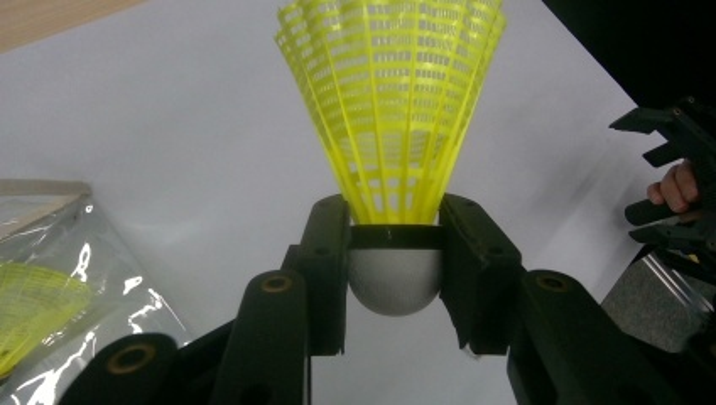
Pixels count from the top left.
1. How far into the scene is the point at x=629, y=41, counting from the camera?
about 53.3 centimeters
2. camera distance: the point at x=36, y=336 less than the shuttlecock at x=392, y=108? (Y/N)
N
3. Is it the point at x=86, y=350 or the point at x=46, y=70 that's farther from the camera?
the point at x=46, y=70
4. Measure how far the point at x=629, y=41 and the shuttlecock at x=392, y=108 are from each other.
about 62.9 centimeters
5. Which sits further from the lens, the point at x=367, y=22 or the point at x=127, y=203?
the point at x=127, y=203
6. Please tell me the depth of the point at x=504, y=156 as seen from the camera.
about 39.2 centimeters
